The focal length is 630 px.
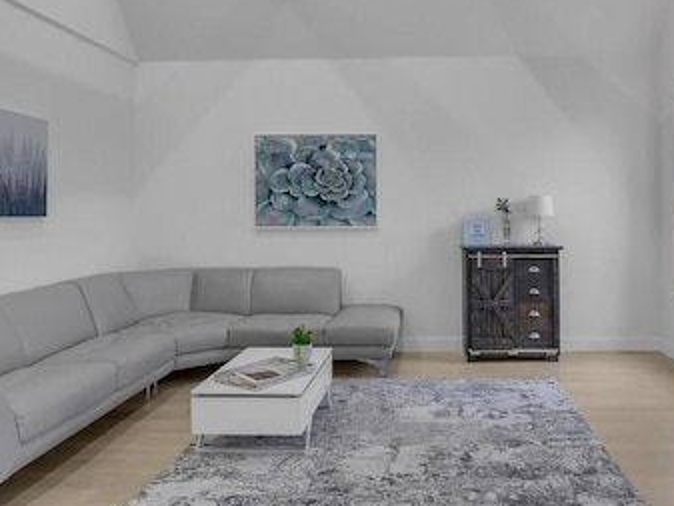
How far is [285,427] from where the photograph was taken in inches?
137

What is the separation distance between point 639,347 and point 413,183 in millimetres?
2638

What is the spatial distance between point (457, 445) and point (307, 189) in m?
3.20

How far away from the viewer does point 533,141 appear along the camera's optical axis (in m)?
5.81

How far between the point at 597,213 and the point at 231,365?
371 centimetres

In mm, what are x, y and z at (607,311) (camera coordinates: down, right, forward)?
(551, 2574, 5766)

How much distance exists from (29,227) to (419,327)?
335 cm

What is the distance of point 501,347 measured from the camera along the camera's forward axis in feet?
18.0

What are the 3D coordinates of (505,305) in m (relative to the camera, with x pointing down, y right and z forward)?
(0.46, 1.50, 5.48)

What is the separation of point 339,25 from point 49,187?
2.78 metres

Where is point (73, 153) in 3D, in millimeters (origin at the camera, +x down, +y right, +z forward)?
(-828, -2111, 5361)

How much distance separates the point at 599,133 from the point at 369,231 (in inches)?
94.7

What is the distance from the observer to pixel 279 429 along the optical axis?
3.49 m

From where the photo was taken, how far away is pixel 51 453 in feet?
12.7

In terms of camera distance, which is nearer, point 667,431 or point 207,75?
point 667,431

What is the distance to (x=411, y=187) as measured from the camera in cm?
600

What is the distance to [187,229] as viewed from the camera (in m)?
6.33

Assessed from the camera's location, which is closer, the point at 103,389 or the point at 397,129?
the point at 103,389

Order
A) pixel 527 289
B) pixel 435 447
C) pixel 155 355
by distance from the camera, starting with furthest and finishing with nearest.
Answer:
pixel 527 289 → pixel 155 355 → pixel 435 447

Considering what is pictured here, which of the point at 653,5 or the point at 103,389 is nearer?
the point at 103,389

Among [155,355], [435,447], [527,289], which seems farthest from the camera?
[527,289]

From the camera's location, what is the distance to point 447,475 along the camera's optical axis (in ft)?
10.5

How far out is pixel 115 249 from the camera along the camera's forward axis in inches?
237
